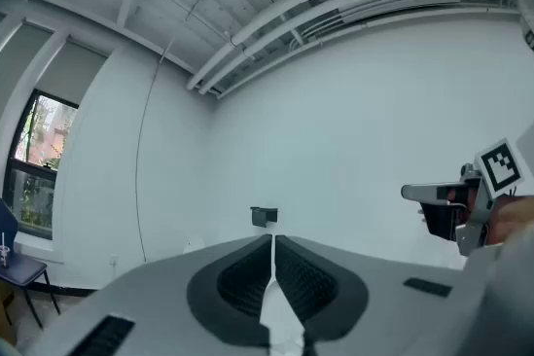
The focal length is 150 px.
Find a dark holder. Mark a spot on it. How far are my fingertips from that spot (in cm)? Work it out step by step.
Where the fingertips would meet: pixel (280, 231), depth ≈ 11.0 cm
Dark holder: pixel (261, 215), depth ≈ 96.5 cm
Ahead = object depth - fingertip depth = 96.5 - 11.0 = 85.5 cm
Right of the fingertips ≈ -7.4 cm
Down from the fingertips ≈ 29.9 cm
Total distance = √(ahead² + right² + down²) = √(85.5² + (-7.4)² + 29.9²) = 90.9 cm
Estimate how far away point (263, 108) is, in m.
1.404
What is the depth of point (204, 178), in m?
1.753
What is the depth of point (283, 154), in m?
1.113
